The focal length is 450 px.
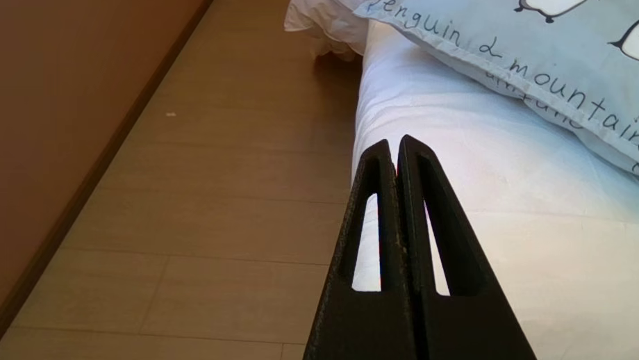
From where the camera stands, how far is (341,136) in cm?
141.5

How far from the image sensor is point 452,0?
21.02 inches

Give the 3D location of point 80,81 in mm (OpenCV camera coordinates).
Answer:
(-610, -253, 1194)

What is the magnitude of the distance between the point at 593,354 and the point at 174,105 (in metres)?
1.432

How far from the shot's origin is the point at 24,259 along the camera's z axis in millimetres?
1039

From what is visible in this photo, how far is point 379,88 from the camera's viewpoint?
0.638m

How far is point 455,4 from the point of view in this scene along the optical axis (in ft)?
1.740

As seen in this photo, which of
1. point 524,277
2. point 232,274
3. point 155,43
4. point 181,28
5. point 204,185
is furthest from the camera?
point 181,28

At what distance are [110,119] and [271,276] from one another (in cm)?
69.1

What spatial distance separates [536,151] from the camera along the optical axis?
0.493 metres

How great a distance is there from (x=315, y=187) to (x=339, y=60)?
675 millimetres

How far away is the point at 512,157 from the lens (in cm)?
48.8

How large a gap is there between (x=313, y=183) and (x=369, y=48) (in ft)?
1.896

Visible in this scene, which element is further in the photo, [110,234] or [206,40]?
[206,40]

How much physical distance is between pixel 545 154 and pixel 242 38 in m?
1.584

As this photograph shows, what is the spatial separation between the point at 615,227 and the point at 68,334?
1022 millimetres

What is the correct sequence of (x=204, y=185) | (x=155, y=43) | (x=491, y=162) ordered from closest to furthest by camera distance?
(x=491, y=162), (x=204, y=185), (x=155, y=43)

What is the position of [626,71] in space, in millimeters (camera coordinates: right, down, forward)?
(303, -107, 416)

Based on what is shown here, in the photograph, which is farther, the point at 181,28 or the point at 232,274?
the point at 181,28

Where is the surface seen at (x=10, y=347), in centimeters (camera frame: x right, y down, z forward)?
(-62.5, 34.0, 96.2)

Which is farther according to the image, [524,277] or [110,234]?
[110,234]

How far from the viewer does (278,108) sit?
1.521 metres

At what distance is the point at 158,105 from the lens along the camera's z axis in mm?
1535
